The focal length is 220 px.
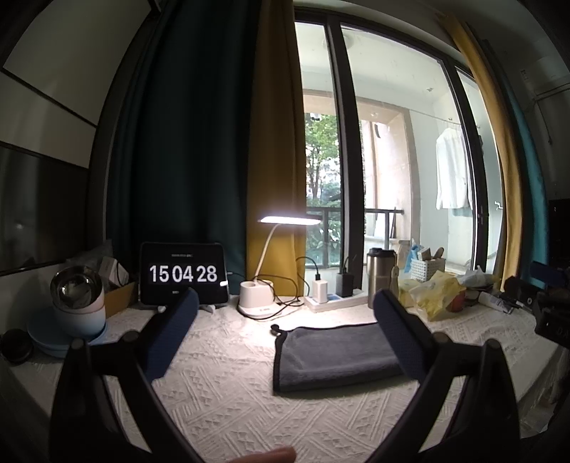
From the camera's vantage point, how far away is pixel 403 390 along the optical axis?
0.694 ft

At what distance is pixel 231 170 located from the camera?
0.591 metres

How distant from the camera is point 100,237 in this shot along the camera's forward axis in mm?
490

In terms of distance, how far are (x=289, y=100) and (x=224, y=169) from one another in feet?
0.916

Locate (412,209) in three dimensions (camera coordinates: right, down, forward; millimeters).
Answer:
(1451, -240, 2140)

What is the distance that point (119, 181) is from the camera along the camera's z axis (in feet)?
1.724

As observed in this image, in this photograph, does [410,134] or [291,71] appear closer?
[291,71]

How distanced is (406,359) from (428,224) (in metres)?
2.658

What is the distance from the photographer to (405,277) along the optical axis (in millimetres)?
681

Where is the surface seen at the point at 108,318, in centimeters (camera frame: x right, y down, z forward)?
(-41.6, 20.9, 36.5)

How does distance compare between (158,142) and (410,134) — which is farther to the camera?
(410,134)

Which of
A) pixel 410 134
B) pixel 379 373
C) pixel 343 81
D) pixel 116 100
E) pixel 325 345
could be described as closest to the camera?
pixel 379 373

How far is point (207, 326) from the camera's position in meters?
0.437

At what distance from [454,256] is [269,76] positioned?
268.1 cm

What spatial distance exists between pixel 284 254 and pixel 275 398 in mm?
405

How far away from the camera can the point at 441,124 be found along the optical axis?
1.644 meters

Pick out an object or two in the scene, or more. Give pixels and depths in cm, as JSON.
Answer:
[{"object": "lit desk lamp", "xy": [257, 299], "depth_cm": 55.1}, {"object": "dark grey towel", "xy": [331, 356], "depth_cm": 32.1}, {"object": "white textured tablecloth", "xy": [232, 398], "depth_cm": 22.1}, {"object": "tablet clock", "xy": [183, 274], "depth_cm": 53.9}]

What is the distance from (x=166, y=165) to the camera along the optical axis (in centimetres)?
57.7
